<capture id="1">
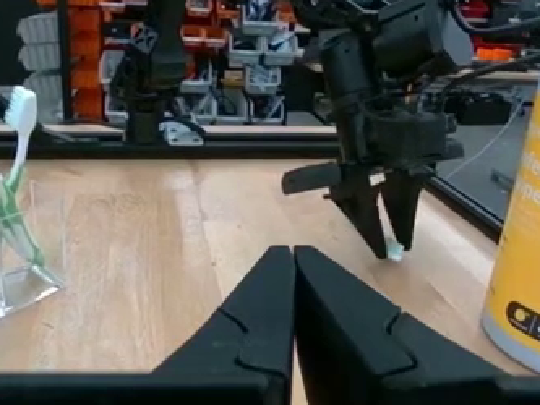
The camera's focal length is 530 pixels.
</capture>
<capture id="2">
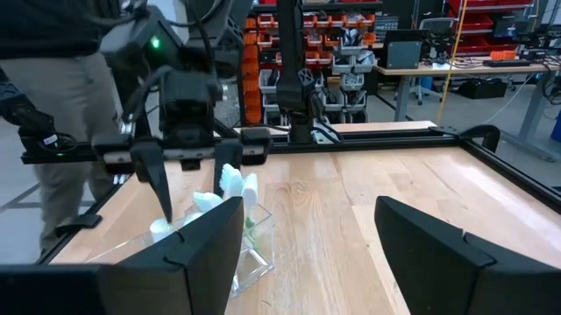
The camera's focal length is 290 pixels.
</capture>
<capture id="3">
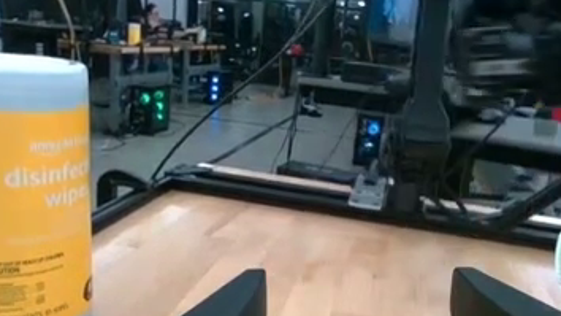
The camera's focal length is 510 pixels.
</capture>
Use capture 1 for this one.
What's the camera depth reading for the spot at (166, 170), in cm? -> 69.0
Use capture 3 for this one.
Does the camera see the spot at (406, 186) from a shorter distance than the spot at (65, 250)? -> no
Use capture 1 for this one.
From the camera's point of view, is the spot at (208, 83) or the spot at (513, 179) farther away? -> spot at (513, 179)
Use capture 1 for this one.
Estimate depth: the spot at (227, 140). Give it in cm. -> 79.6
